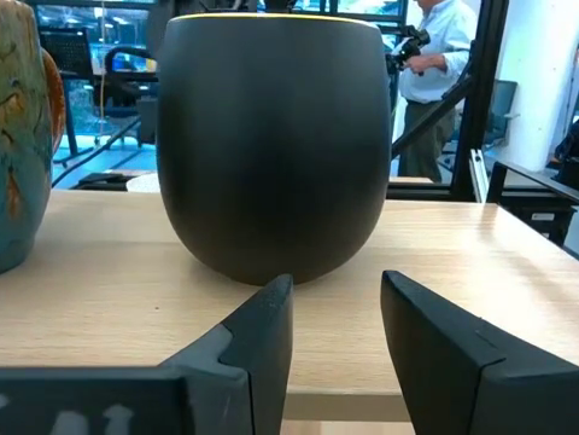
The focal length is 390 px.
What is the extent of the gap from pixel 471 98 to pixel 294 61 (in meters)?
0.693

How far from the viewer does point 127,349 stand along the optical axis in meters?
0.140

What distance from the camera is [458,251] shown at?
0.228 metres

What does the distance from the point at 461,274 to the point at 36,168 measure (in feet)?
0.700

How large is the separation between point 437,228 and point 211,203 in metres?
0.168

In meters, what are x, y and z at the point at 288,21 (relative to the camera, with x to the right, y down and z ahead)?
(0.000, -0.066, 0.131)

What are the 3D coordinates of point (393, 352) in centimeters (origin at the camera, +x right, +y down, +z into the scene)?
(2.5, 3.2, 9.3)

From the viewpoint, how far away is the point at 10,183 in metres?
0.166

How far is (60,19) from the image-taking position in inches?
152.93

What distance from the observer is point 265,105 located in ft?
0.453

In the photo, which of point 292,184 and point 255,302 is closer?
point 255,302

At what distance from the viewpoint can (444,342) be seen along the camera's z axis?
0.221ft

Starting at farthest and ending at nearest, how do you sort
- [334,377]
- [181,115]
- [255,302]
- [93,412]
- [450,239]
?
[450,239] > [181,115] > [334,377] > [255,302] > [93,412]

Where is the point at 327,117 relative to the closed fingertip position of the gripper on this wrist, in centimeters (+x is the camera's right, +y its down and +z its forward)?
(0.1, -5.6, 3.3)

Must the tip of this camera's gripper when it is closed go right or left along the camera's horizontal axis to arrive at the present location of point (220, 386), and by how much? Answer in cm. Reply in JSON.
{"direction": "left", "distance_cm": 2.1}

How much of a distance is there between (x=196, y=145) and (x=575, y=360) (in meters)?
0.163

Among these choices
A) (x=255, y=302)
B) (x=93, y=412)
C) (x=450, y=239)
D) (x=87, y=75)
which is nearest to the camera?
(x=93, y=412)

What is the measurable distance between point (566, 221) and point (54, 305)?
0.949 meters

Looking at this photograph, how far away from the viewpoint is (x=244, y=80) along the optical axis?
0.137 m

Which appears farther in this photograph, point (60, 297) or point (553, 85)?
point (553, 85)

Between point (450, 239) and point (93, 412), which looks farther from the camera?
point (450, 239)

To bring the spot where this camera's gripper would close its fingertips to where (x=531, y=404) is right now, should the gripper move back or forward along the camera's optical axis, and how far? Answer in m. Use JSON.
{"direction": "back", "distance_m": 0.063}

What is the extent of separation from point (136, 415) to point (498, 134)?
493.3cm

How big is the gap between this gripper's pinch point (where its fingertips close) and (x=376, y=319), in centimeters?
6.3

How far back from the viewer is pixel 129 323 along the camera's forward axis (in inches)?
6.07

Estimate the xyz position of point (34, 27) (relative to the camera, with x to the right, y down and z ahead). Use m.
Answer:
(-0.113, -0.084, 0.175)

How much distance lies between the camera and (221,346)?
65mm
